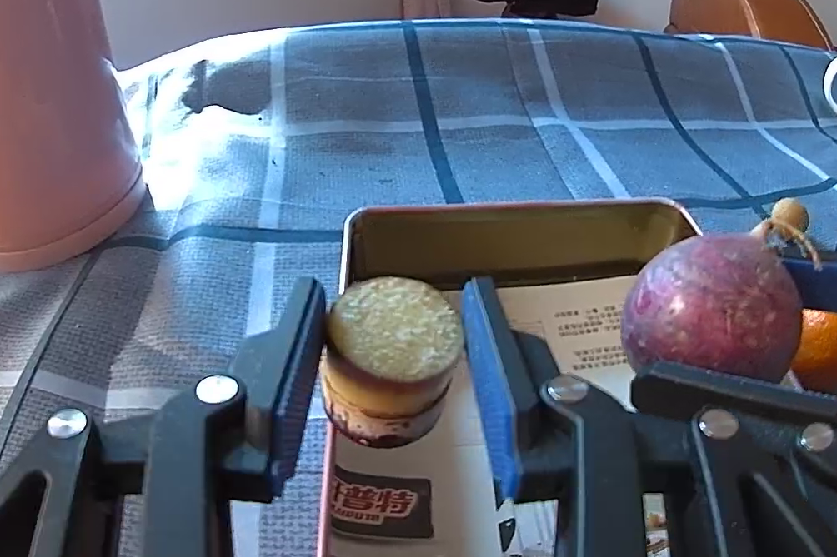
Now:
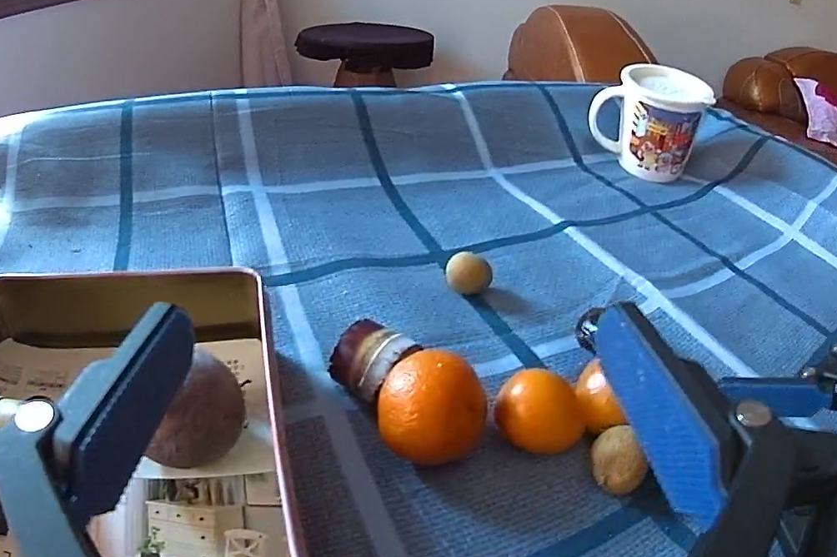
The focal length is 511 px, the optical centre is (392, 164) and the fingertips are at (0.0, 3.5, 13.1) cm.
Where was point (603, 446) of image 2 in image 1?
out of view
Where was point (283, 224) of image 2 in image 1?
[612, 160]
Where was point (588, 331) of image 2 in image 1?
out of view
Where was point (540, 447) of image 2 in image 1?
out of view
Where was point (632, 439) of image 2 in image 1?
out of view
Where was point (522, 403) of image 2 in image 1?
out of view
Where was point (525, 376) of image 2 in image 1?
out of view
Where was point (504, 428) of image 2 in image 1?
out of view
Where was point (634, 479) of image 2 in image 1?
out of view
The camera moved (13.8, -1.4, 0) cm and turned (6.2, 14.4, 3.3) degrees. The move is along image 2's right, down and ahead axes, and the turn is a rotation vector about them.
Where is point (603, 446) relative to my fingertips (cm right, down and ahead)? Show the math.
In image 1: out of view, so can't triangulate
Depth by eye ~ 16.9 cm
Right of the camera ~ 8.4 cm
Down from the camera ~ 11.3 cm
From the fingertips = (right, down, depth) - fingertips = (8.4, 11.3, 16.9) - (0.0, 3.5, 13.1) = (8.4, 7.8, 3.8) cm
Between the fingers? no
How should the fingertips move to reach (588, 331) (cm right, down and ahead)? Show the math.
In image 1: out of view, so can't triangulate
Depth by eye ~ 23.5 cm
Right of the camera ~ 9.9 cm
Down from the camera ~ 8.5 cm
From the fingertips = (right, down, depth) - fingertips = (9.9, 8.5, 23.5) - (0.0, 3.5, 13.1) = (9.9, 5.0, 10.4) cm
Between the fingers? no
